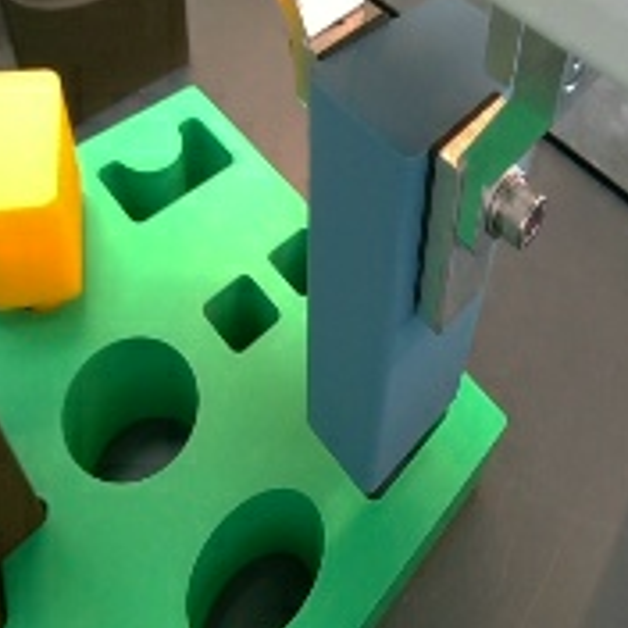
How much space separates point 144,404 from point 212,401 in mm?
56

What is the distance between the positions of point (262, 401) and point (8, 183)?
11.2 cm

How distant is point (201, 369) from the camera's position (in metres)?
0.242

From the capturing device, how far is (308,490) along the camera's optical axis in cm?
21.8

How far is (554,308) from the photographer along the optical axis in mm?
343

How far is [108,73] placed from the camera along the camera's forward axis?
0.389 meters

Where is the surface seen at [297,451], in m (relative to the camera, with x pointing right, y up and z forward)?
(-0.006, -0.042, 0.227)

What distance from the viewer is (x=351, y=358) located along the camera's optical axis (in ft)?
0.503

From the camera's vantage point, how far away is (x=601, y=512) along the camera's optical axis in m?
0.276

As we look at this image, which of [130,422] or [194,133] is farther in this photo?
[194,133]

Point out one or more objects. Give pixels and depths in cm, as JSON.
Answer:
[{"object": "yellow block", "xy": [5, 190], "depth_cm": 21.2}, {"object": "board", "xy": [358, 554], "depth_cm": 20.7}, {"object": "dark brown arch block", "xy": [83, 48], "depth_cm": 36.7}]

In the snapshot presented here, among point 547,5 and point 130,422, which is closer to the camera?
point 547,5

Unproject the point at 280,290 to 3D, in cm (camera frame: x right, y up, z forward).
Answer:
(-1.5, 0.8, 26.7)

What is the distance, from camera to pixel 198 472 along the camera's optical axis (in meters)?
0.218

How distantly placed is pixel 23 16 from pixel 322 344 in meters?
0.271

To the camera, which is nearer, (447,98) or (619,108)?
(447,98)

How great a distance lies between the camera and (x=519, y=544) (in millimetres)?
265

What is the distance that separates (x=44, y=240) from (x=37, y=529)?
80 millimetres
